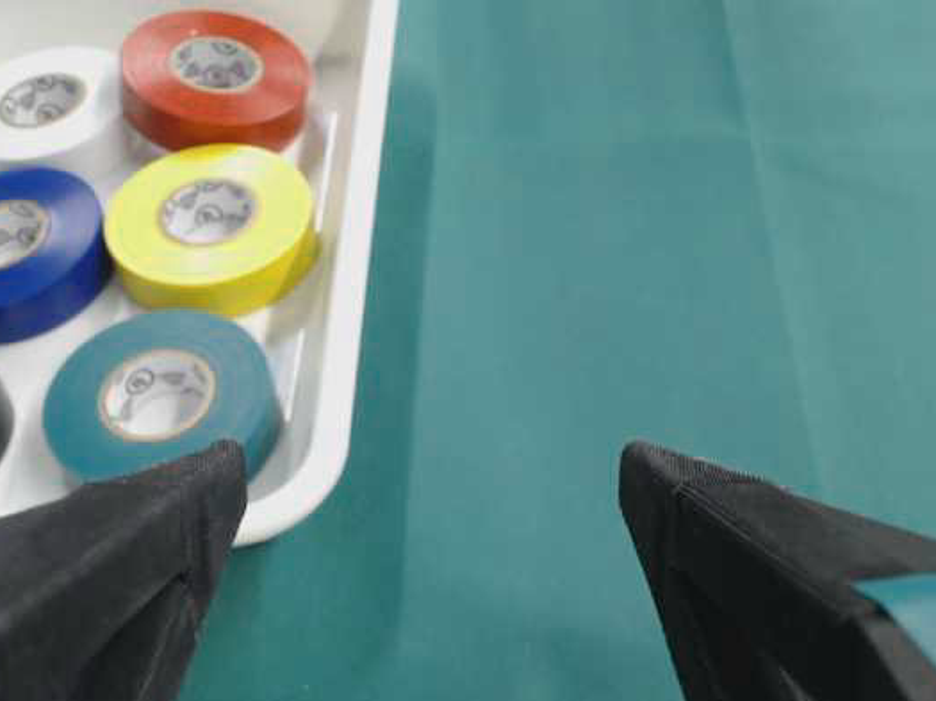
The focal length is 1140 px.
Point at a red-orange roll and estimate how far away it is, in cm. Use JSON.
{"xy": [207, 75], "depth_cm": 44.5}
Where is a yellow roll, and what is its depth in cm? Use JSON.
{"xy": [207, 230], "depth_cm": 41.8}
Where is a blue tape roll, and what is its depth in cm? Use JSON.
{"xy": [6, 257], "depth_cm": 41.1}
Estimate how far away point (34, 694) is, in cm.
10.4
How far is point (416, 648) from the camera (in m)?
0.316
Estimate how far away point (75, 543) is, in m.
0.115
